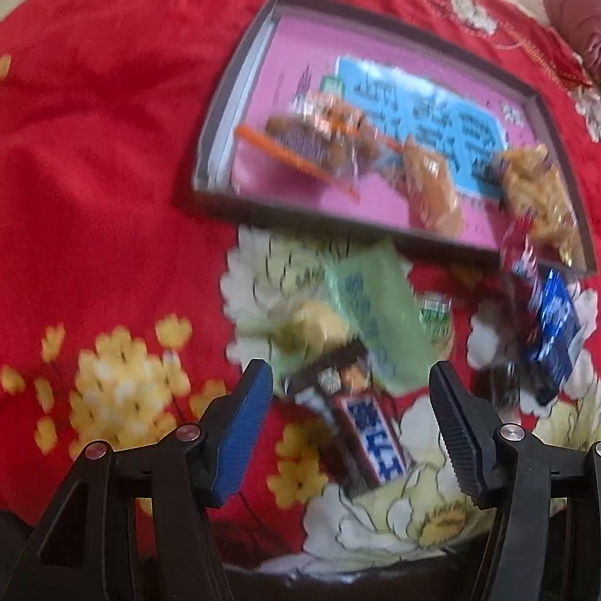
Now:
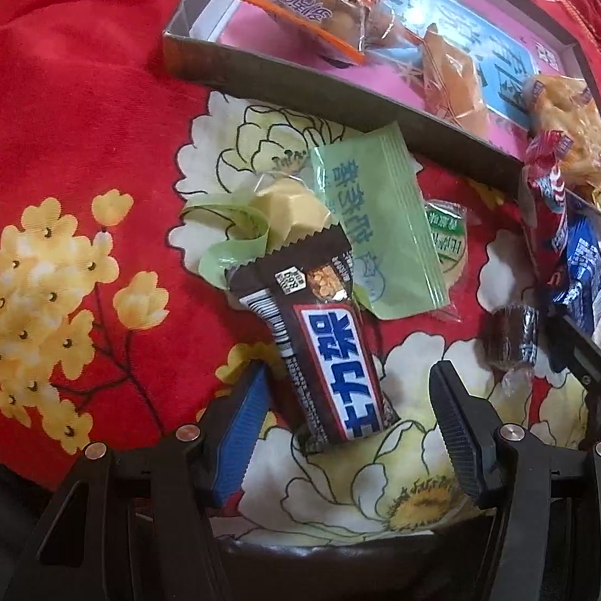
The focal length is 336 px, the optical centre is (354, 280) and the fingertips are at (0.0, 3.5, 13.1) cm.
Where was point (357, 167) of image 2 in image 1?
[363, 282]
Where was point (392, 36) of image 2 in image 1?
[376, 151]
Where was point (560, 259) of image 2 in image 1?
[535, 319]
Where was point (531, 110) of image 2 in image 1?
[500, 183]
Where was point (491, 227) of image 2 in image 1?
[473, 302]
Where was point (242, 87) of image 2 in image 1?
[263, 219]
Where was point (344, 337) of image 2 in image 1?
[372, 416]
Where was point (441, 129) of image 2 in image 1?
[425, 241]
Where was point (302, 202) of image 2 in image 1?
[329, 321]
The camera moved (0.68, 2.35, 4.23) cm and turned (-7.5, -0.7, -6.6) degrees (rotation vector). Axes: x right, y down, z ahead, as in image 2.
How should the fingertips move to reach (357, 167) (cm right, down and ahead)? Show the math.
Same point in image 1: (363, 282)
Lens distortion: small
Without the rotation = (363, 282) rotated by (7.5, 0.7, 6.6) degrees = (369, 239)
Shift in y = 239 − 167 = 72 px
Pixels from centre = 239 − 280 = -41 px
Depth = (focal length × move down − pixels from centre × move ahead) ÷ shift = (336 × 2.35 − (-41) × 4.23) ÷ 72 = (789.6 − (-173.43)) ÷ 72 = 963.03 ÷ 72 = 13.4 cm
Right of the camera ≈ 0.1 cm
Down from the camera ≈ -4.7 cm
From the fingertips = (right, down, depth) − fingertips = (0.1, -4.7, 13.4) − (0.0, 3.5, 13.1) = (0.1, -8.2, 0.3) cm
Between the fingers? no
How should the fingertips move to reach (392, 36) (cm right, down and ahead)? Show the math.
Same point in image 1: (376, 151)
Lens distortion: too large to triangulate
Depth by eye ≈ 13.9 cm
Right of the camera ≈ 2.0 cm
Down from the camera ≈ -12.6 cm
From the fingertips = (right, down, depth) − fingertips = (2.0, -12.6, 13.9) − (0.0, 3.5, 13.1) = (2.0, -16.1, 0.8) cm
Between the fingers? no
